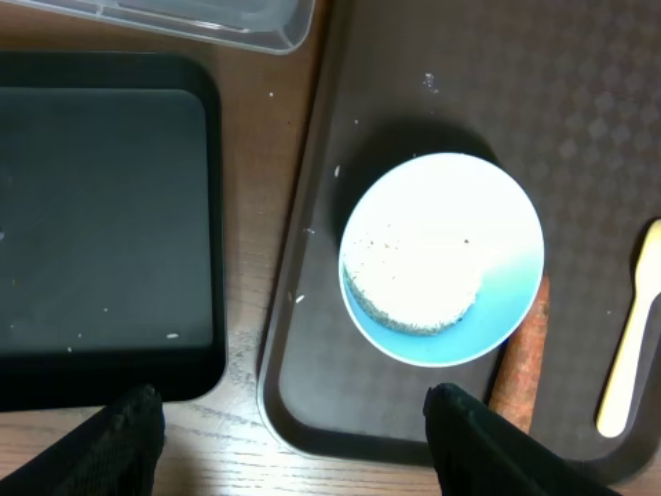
1. To slide the black tray near (44, 146) to the horizontal centre of the photo, which way should it move, right or left?
right
2. If the image is split into two equal columns numbered 0 and 1 from the right, which holds the bowl near (445, 197), column 1 or column 0?
column 0
